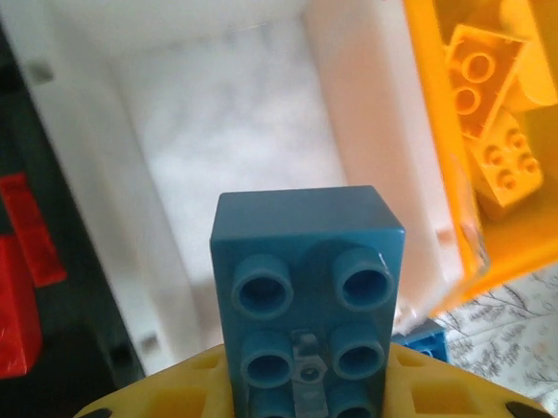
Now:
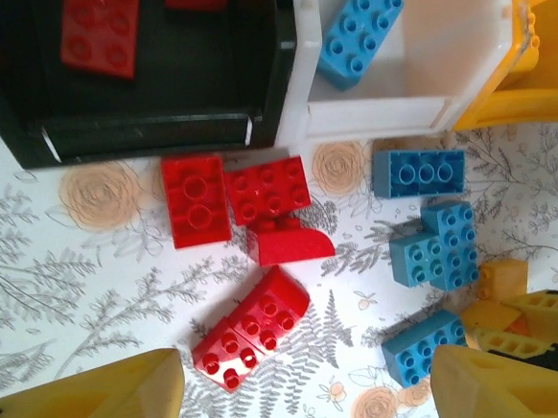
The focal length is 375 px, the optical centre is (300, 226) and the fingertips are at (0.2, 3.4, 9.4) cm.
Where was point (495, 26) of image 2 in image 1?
[432, 252]
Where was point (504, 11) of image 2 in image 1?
[443, 236]
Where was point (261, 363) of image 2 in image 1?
out of view
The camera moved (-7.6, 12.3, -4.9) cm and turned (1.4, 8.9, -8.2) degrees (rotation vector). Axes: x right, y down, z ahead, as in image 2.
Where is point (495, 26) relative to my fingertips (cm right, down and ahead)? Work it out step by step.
Match in image 1: (432, 252)
Lens distortion: small
Without the rotation = (432, 252) rotated by (-1.4, -8.9, 8.2) degrees = (364, 274)
Shift in y = 274 - 26 = 248 px
Pixels from centre = 274 - 226 = 48 px
Depth = (focal length * move down - pixels from centre * move ahead) / shift = (375 * 12.3 - 48 * (-4.9)) / 248 = (4612.5 - (-235.2)) / 248 = 4847.7 / 248 = 19.5 cm
Right of the camera: about 10.3 cm
Down from the camera: about -10.6 cm
Offset = (right, down, depth) - fingertips = (10.3, -10.6, 19.5) - (0.2, 3.4, 9.4) = (10.1, -14.0, 10.1) cm
Would the fingertips close on that exact spot? no
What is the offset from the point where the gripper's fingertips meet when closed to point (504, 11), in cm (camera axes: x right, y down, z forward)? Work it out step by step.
Match in image 1: (443, 236)
Lens distortion: small
Without the rotation = (443, 236) rotated by (-1.4, -8.9, 8.2) degrees = (377, 260)
Shift in y = 260 - 11 = 249 px
Pixels from centre = 260 - 226 = 34 px
Depth = (focal length * move down - pixels from centre * move ahead) / shift = (375 * 12.3 - 34 * (-4.9)) / 249 = (4612.5 - (-166.6)) / 249 = 4779.1 / 249 = 19.2 cm
Right of the camera: about 10.6 cm
Down from the camera: about -11.2 cm
Offset = (right, down, depth) - fingertips = (10.6, -11.2, 19.2) - (0.2, 3.4, 9.4) = (10.4, -14.6, 9.8) cm
Would the fingertips close on that exact spot? no
